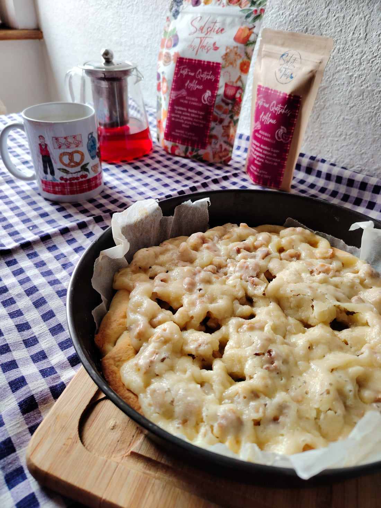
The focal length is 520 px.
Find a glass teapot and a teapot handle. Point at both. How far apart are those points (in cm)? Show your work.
Glass teapot: pixel (114, 106), depth ≈ 71.0 cm
Teapot handle: pixel (70, 85), depth ≈ 73.5 cm
Gap across the image ≈ 7.6 cm
Depth gap = 73.5 - 71.0 = 2.5 cm
Straight-line distance = sqrt(gap across the image^2 + depth gap^2) = sqrt(7.6^2 + 2.5^2) = 8.0 cm
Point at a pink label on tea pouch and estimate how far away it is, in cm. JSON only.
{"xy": [272, 135], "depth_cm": 65.1}
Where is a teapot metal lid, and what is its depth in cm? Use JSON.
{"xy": [107, 66], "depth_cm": 68.5}
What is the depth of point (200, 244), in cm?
52.8
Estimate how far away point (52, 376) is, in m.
0.46
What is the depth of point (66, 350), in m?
0.49
